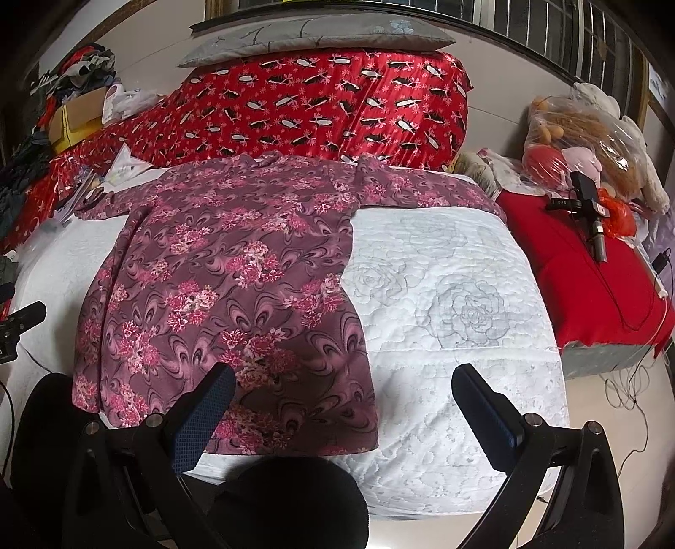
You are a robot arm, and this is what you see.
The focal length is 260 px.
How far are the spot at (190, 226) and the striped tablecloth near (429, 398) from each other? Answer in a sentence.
I can't find the striped tablecloth in this picture.

At what distance from the camera does the spot at (549, 348) appear? Tell me briefly.
Depth: 9.0 in.

How far are the spot at (511, 226) and the spot at (434, 270) from each other? Tell me briefly.
Roughly 14.3 in.

